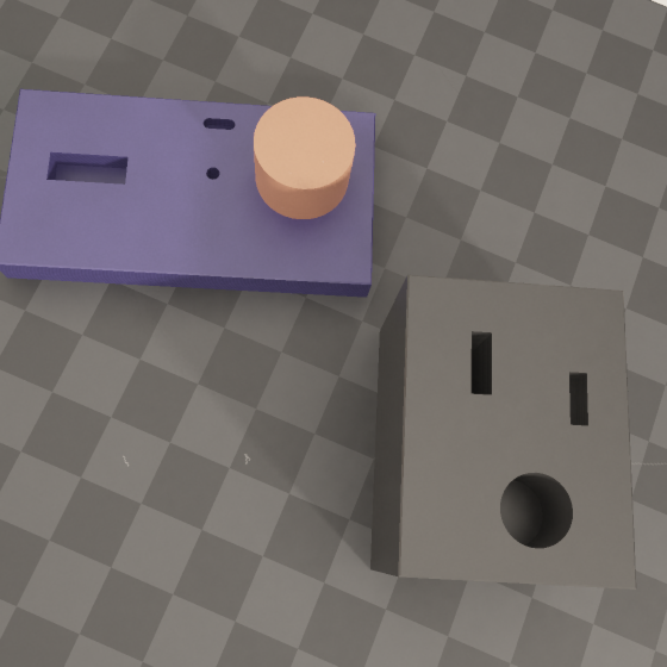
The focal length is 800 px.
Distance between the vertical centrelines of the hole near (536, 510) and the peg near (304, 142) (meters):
0.132
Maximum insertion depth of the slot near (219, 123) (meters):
0.005
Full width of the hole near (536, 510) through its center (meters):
0.020
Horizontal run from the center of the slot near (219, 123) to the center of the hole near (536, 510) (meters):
0.164
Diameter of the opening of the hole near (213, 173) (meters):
0.005
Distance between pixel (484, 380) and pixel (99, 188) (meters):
0.147
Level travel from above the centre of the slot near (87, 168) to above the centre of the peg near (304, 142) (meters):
0.074
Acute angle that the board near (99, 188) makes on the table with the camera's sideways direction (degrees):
2
